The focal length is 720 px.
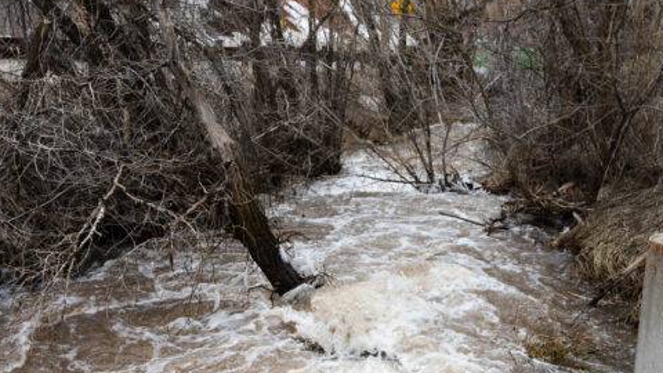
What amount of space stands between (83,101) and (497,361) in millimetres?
4971

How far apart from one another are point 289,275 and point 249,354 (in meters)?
1.19

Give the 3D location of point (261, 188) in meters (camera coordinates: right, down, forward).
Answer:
(-0.98, 0.03, 10.32)

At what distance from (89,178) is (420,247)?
3.83 m

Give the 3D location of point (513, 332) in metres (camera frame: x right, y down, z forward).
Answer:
(1.65, 1.32, 6.38)

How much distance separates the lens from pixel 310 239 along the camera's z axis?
29.4 feet

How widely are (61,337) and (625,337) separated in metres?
4.96

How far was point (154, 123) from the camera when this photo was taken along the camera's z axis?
8236 millimetres

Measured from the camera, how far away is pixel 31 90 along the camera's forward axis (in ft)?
24.9

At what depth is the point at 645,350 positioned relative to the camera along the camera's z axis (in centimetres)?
236

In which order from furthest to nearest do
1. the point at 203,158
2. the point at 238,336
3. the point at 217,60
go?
1. the point at 217,60
2. the point at 203,158
3. the point at 238,336

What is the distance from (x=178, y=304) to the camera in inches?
285

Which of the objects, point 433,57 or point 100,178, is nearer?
point 100,178

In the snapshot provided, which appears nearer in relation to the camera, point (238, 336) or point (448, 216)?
point (238, 336)

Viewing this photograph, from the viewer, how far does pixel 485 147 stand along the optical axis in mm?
10749

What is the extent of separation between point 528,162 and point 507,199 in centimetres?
146

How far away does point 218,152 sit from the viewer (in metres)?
6.80

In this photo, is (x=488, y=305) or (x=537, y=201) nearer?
(x=488, y=305)

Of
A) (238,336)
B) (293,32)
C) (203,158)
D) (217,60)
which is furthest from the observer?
(293,32)

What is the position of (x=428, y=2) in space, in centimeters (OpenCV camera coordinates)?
(151, -284, 1102)

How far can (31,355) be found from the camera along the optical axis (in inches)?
240

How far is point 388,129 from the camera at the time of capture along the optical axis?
12.3 meters

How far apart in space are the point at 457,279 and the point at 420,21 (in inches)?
166
